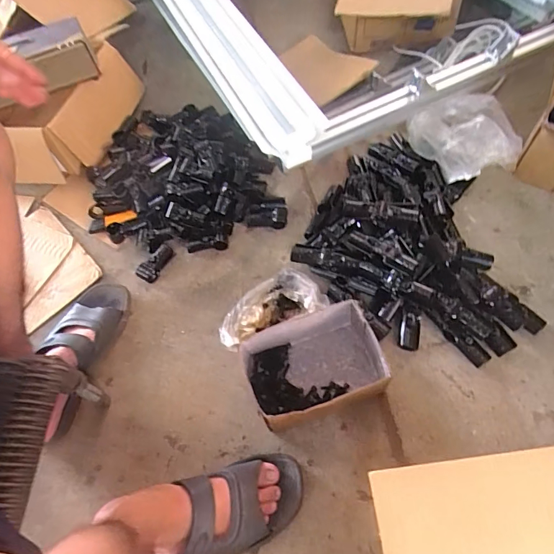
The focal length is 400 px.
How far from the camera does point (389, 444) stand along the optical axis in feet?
2.01

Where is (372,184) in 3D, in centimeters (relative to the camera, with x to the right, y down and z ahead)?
(19.5, -19.0, 82.3)

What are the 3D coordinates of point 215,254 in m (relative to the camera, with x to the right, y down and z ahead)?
(-0.125, -0.046, 0.812)

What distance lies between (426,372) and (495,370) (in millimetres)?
110

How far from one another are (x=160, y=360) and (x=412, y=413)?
0.43m

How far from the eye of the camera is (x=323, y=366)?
0.69 m

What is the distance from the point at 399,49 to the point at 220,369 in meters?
1.03

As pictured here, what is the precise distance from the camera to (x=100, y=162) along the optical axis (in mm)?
975

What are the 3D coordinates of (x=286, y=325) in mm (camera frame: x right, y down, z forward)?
(14, 77, 636)

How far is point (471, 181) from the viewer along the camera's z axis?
2.701 ft

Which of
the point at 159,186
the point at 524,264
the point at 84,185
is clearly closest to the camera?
the point at 524,264

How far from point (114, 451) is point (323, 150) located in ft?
2.06

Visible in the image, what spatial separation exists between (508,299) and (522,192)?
0.28 m

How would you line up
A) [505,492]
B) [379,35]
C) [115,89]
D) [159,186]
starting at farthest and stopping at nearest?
[115,89] → [379,35] → [159,186] → [505,492]

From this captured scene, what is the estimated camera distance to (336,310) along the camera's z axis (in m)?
0.64

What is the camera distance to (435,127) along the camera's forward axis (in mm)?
847

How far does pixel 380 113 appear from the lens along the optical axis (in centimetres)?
78.4

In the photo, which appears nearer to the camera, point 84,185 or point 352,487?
point 352,487

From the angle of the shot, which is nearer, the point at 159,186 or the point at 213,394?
the point at 213,394

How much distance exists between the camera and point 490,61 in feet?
2.71

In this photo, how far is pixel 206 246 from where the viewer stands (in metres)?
0.81

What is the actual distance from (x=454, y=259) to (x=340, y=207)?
23.0 centimetres

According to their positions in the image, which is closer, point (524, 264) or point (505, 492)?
point (505, 492)
